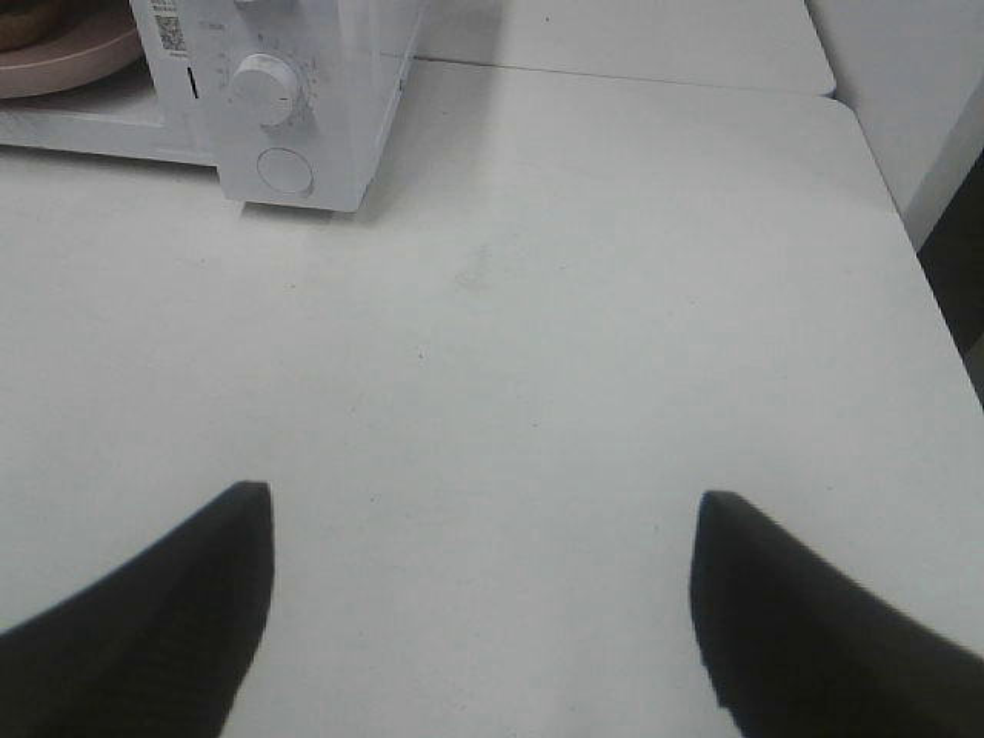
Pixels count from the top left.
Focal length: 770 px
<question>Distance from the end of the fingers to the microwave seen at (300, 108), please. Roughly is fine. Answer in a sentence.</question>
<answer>I'd put it at 16 in.</answer>
